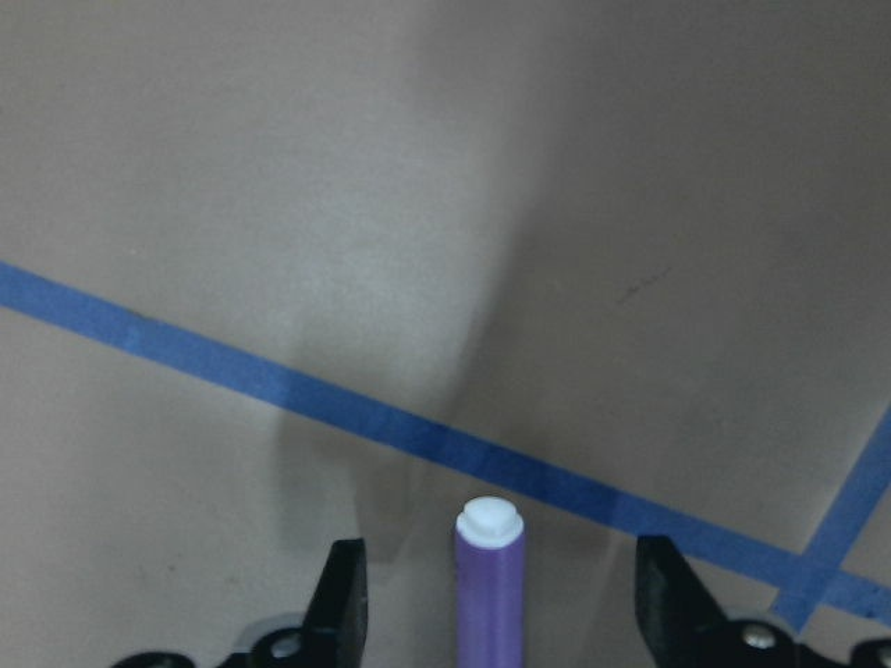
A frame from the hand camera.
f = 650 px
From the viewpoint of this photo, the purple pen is 14.6 centimetres away.
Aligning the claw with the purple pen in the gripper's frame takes 0.3 centimetres left and 1.3 centimetres up.
